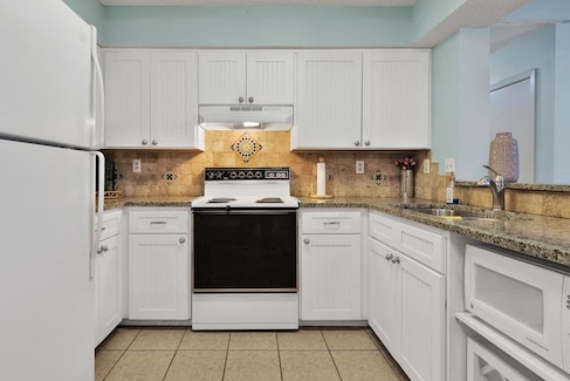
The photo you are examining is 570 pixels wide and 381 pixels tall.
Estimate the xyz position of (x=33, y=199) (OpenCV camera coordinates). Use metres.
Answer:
(-0.70, 0.03, 0.91)

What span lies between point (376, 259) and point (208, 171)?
4.94 ft

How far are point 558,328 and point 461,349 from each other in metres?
0.61

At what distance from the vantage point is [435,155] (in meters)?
2.79

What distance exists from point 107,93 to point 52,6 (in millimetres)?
1857

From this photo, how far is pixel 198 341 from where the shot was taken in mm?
2296

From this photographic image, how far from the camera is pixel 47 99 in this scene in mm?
950

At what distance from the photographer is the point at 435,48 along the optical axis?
279cm

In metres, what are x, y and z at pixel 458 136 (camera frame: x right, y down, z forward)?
(1.20, -0.38, 2.48)

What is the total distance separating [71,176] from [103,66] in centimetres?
191

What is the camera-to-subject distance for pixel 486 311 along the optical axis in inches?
51.3

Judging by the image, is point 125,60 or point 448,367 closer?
point 448,367

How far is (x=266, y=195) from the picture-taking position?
9.67ft

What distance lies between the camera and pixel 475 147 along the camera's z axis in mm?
2478

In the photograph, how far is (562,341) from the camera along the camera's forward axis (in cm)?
96

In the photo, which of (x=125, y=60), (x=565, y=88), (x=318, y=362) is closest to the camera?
(x=318, y=362)

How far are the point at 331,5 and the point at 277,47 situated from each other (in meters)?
0.53

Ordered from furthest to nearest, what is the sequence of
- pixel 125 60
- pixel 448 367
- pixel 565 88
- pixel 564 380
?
pixel 565 88 → pixel 125 60 → pixel 448 367 → pixel 564 380

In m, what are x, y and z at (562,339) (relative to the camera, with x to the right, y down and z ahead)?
(0.72, 0.39, 0.96)

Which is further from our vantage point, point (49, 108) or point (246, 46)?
point (246, 46)

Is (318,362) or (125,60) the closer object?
(318,362)

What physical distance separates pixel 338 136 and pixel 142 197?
1756 mm

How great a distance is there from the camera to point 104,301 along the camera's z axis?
212cm
